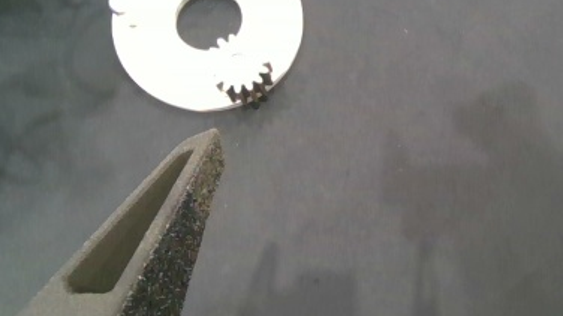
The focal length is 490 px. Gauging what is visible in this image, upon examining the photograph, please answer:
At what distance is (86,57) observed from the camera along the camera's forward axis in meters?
0.387

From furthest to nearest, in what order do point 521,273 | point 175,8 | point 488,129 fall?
point 175,8 → point 488,129 → point 521,273

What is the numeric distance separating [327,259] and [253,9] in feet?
0.627

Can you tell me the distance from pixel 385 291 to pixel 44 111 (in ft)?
0.900

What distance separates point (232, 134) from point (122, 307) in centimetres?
28.4

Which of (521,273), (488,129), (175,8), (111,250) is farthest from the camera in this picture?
(175,8)

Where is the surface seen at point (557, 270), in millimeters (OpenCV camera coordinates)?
(194, 80, 314)

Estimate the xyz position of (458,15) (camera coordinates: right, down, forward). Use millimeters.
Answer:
(137, -111, 361)

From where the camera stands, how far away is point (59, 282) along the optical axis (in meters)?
0.086

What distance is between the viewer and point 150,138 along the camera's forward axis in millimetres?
367

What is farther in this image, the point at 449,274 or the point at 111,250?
the point at 449,274

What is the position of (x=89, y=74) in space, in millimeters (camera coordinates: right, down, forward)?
(-137, -61, 383)

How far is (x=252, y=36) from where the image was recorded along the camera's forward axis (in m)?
0.368

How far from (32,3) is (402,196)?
31.1 cm

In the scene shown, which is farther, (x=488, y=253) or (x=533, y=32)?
(x=533, y=32)

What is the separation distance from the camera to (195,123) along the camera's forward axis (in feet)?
1.199

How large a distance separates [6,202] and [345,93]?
9.71 inches

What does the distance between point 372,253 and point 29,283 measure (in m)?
0.231

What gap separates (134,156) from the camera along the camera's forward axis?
1.200ft

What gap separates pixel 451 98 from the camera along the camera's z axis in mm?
348

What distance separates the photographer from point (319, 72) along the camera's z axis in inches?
14.32

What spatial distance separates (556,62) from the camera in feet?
1.130

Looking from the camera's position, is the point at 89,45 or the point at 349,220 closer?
the point at 349,220
